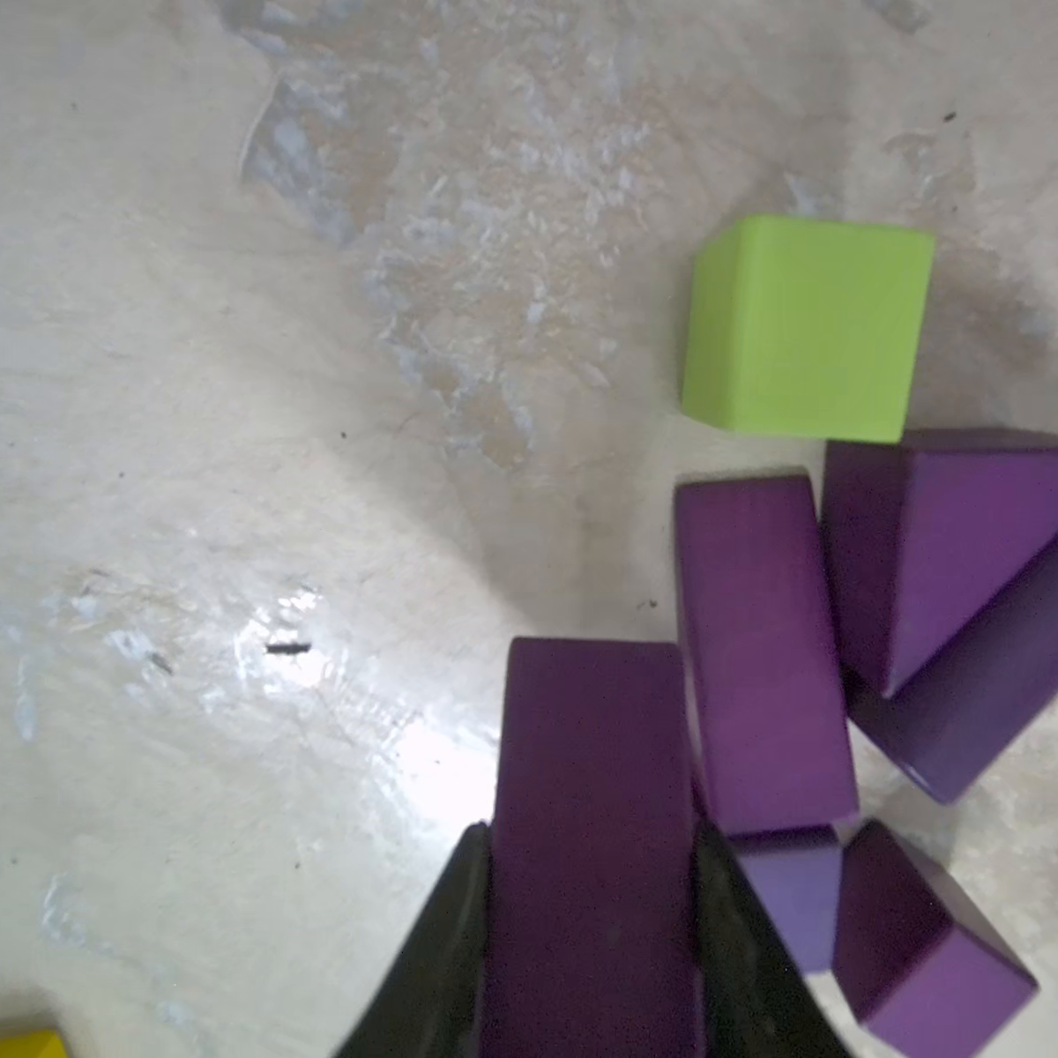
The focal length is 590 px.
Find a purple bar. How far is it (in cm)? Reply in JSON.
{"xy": [589, 912], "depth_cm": 8.2}
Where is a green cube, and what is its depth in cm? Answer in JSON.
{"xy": [807, 292], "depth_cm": 8.8}
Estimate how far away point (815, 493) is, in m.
0.124
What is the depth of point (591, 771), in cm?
9.0
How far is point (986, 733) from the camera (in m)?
0.109
